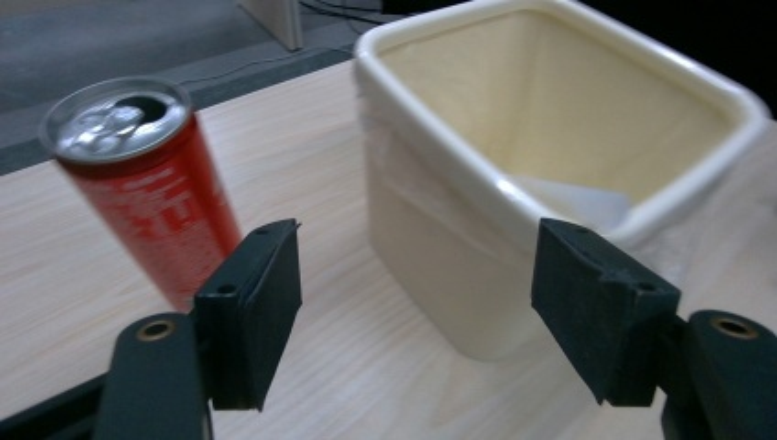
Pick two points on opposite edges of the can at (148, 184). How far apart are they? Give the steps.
Real span ~ 5.5 cm
Endpoints: (105, 220), (204, 139)
Span in pixels = sqrt((204 - 105)**2 + (220 - 139)**2) = 128 px
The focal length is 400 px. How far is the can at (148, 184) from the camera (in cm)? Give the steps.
Depth = focal length * real span / span in pixels = 400 * 5.5 / 128 = 17.2 cm
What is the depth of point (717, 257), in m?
0.321
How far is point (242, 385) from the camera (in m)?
0.071
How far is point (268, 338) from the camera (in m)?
0.079
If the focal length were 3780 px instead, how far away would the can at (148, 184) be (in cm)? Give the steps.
Depth = focal length * real span / span in pixels = 3780 * 5.5 / 128 = 162.4 cm
